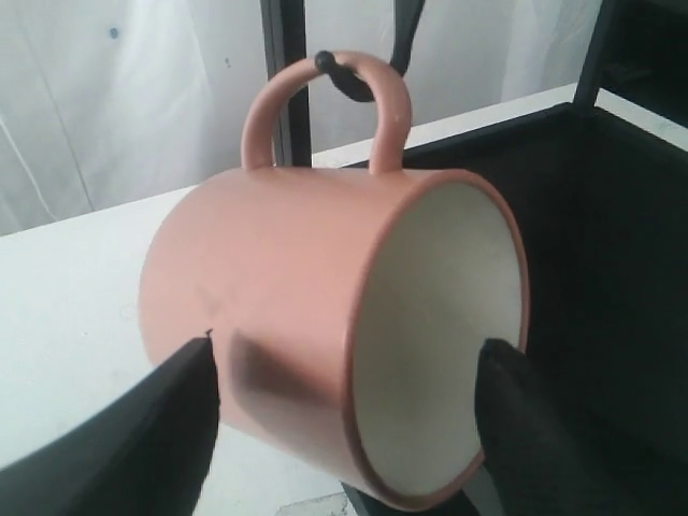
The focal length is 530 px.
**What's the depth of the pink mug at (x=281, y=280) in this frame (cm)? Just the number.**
12.0

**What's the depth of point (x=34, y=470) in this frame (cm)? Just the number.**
6.9

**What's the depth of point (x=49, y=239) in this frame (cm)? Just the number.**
54.9

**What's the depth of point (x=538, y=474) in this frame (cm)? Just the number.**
8.7

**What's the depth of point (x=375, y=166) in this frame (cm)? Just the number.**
13.6

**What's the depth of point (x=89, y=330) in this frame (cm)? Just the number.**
45.0

